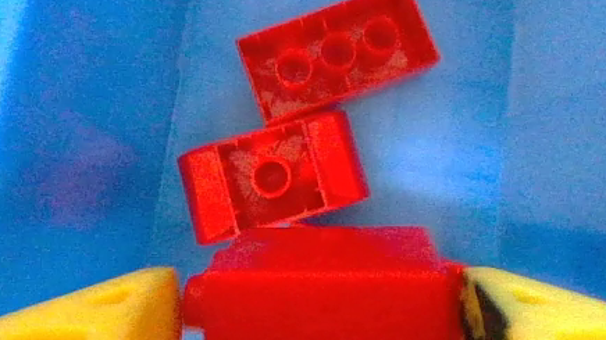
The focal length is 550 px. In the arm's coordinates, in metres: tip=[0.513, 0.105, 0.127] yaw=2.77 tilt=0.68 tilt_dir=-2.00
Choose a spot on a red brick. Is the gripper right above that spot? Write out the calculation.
Red brick: pixel (318, 339)
Spot straight below the gripper: (320, 297)
Offset right in the image ≈ 0.000 m
Offset up in the image ≈ -0.004 m
Image right, in the arm's axes = (cos(yaw), sin(yaw)) = (cos(2.77), sin(2.77)) = (-0.932, 0.363)
Image up, in the arm's axes = (-sin(yaw), cos(yaw)) = (-0.363, -0.932)
Move = offset right × image right + offset up × image up = 0.000 × (-0.932, 0.363) + (-0.004) × (-0.363, -0.932) = (0.001, 0.004) m
Goal = tip + move = (0.513, 0.105) + (0.001, 0.004) = (0.514, 0.109) m
Distance to move = √(0.001² + 0.004²) = 0.004 m
Lined up (within 0.02 m)? 0.004 < 0.02, so yes
